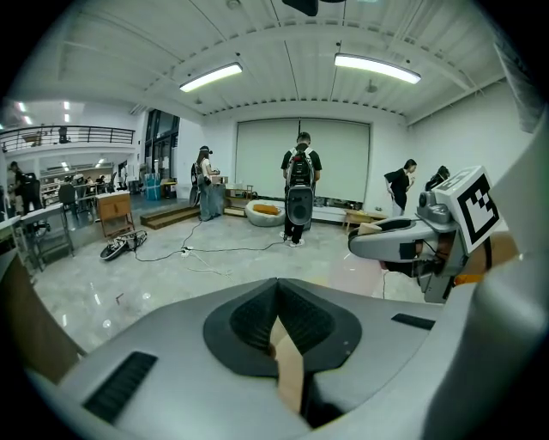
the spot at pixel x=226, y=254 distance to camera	1.577 meters
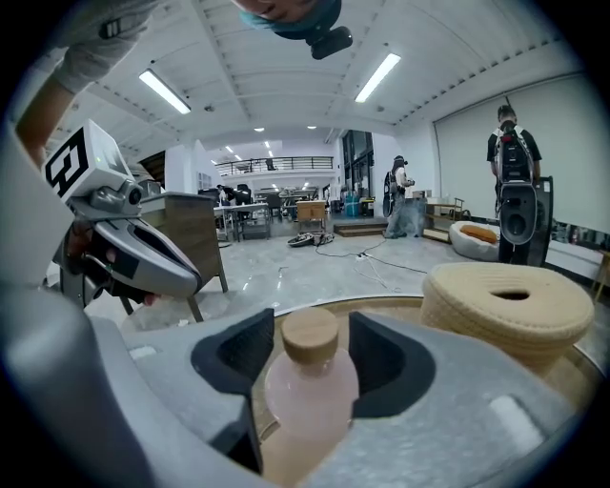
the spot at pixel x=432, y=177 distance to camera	2.496 meters
